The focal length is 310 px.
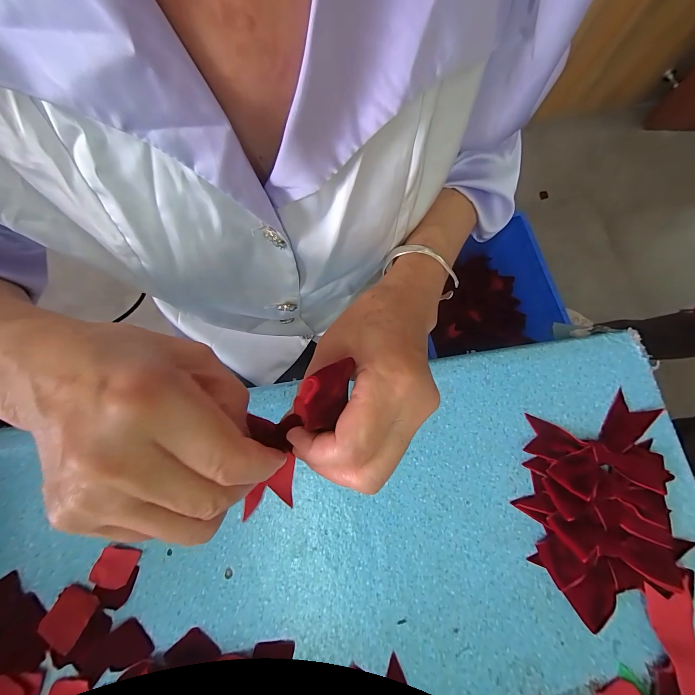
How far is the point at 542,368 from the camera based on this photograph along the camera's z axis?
34.8 centimetres

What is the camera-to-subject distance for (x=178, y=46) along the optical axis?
0.432 ft

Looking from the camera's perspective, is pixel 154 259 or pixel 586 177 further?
pixel 586 177

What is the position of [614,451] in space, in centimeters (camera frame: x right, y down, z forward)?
(27.1, 10.6, 31.9)

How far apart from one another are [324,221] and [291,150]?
0.054 meters

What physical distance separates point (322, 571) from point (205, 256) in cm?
29.6

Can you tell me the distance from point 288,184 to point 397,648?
38.9cm

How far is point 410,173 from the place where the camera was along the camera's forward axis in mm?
202

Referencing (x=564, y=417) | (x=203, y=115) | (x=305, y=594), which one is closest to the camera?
(x=203, y=115)

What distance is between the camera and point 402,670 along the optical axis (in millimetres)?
278

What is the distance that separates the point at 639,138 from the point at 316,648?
7.063 ft

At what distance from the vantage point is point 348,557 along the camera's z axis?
0.301 meters

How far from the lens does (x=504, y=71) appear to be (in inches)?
7.72

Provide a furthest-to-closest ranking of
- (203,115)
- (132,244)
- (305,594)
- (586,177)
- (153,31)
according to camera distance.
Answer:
(586,177), (305,594), (132,244), (203,115), (153,31)

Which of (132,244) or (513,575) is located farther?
(513,575)

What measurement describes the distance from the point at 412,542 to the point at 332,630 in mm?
104

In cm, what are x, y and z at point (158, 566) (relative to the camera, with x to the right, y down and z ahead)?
(-17.8, 20.6, 29.5)

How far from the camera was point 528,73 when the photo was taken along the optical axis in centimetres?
18.4

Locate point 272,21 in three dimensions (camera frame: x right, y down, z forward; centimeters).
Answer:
(-3.3, -14.1, 13.6)

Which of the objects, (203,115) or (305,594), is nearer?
(203,115)

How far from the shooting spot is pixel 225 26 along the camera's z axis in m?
0.133

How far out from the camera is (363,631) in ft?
0.939

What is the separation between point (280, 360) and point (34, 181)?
302mm
